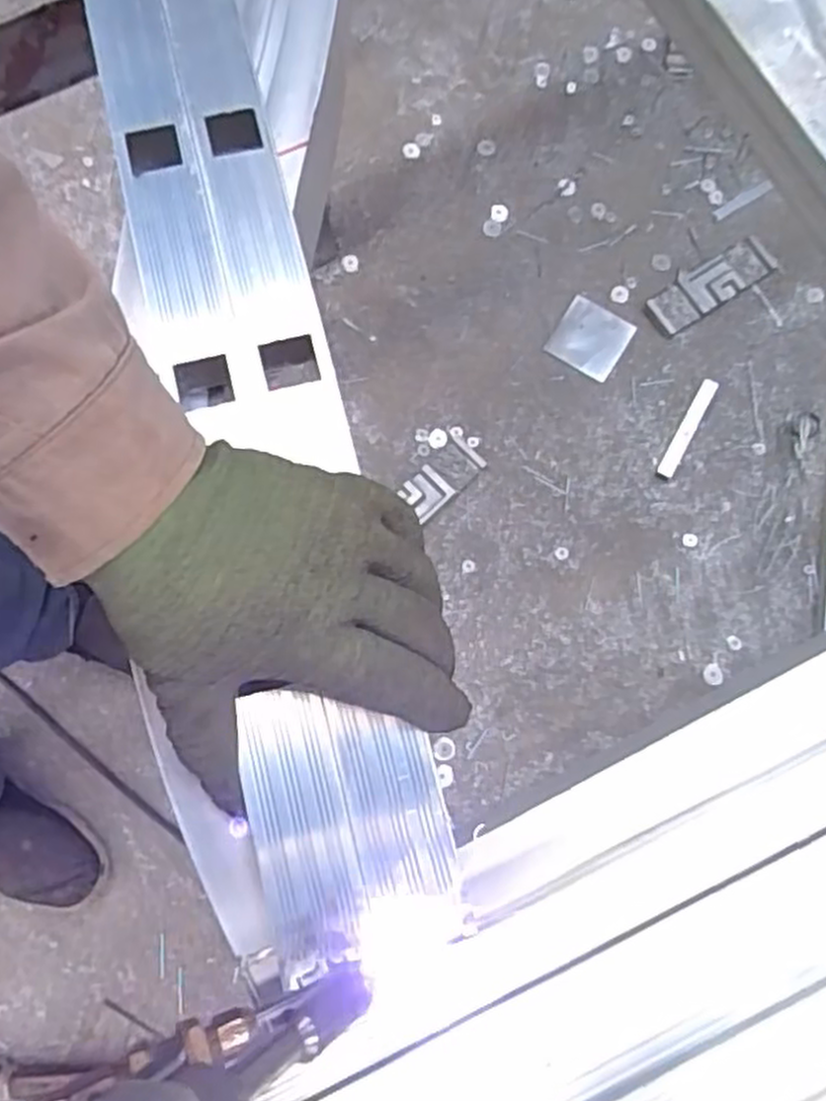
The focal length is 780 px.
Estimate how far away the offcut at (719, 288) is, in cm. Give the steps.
Opposite edges: (651, 321), (766, 249)
Actual span ≈ 19.8 cm
Span in pixels = sqrt((766 - 651)^2 + (321 - 249)^2) = 136 px
Depth = focal length * actual span / span in pixels = 780 * 19.8 / 136 = 113.6 cm
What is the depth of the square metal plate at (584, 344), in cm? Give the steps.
Opposite edges: (559, 321), (621, 358)
Actual span ≈ 10.4 cm
Span in pixels = sqrt((621 - 559)^2 + (358 - 321)^2) = 72 px
Depth = focal length * actual span / span in pixels = 780 * 10.4 / 72 = 112.7 cm
